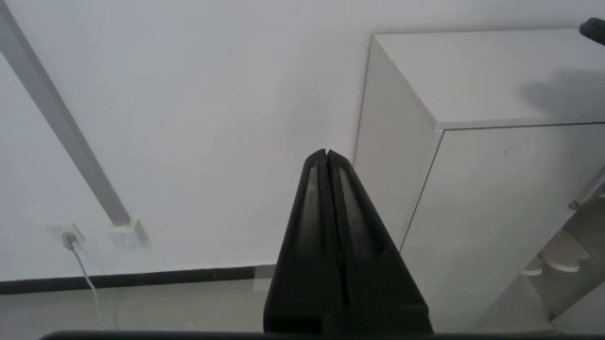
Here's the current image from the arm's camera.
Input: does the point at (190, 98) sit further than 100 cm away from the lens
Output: no
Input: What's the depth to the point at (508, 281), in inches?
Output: roughly 21.3 in
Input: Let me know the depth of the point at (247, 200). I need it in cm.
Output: roughly 71.2 cm
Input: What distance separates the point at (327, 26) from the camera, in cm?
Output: roughly 47.5 cm
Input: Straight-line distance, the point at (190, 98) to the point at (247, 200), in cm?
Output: roughly 27.0 cm
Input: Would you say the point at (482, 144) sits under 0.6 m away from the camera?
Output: yes
